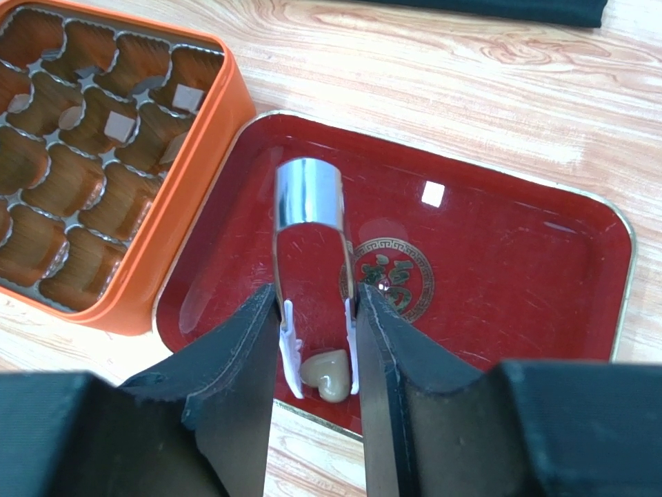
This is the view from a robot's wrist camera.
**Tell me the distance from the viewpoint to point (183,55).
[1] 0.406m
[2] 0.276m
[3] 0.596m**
2

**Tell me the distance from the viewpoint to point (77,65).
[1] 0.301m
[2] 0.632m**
1

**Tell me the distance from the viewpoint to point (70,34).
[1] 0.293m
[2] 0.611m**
1

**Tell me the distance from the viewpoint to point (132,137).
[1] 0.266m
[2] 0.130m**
1

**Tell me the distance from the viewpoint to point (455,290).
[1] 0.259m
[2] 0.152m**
1

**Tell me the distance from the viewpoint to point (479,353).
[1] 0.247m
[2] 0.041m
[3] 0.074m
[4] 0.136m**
1

